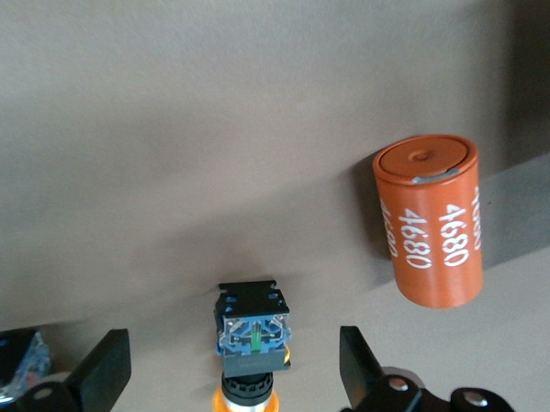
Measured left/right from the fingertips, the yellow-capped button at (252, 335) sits 0.7 cm right.
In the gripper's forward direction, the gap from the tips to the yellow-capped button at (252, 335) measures 1.1 cm.
